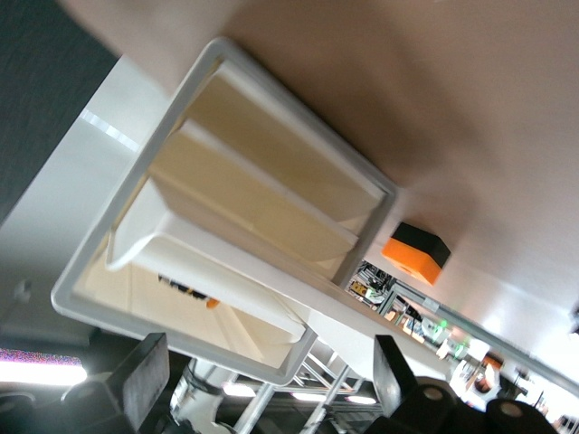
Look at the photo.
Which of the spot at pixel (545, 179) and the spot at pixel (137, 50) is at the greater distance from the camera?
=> The spot at pixel (137, 50) lies farther out.
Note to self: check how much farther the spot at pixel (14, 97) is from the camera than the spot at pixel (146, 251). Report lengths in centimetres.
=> The spot at pixel (14, 97) is farther by 183.1 centimetres.
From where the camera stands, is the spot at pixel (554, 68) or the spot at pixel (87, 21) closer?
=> The spot at pixel (554, 68) is closer to the camera.
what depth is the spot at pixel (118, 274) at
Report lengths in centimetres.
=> 39.5 centimetres or so.
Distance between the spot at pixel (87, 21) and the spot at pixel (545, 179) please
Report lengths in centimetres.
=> The distance is about 70.4 centimetres.
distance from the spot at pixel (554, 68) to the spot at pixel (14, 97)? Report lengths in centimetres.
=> About 281.3 centimetres, straight-line.
